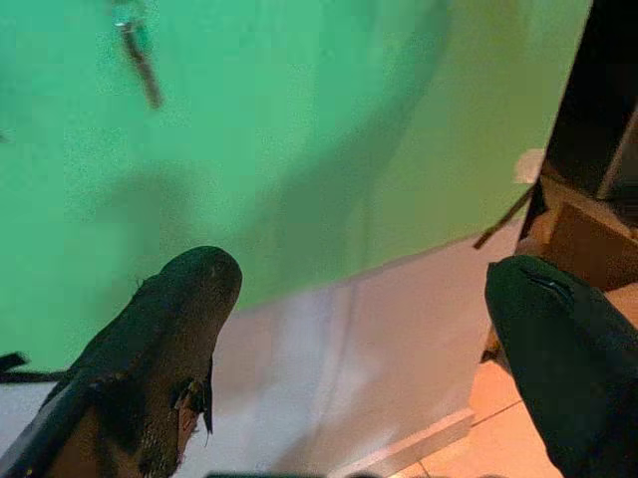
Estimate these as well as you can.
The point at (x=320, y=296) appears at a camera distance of 450 mm.
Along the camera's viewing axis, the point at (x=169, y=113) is 275 mm out.
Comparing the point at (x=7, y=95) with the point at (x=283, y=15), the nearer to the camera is the point at (x=7, y=95).
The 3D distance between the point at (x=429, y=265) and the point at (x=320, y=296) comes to 150 mm.
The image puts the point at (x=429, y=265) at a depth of 508 mm.
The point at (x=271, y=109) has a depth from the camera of 304 mm.
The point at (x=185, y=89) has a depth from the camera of 271 mm.
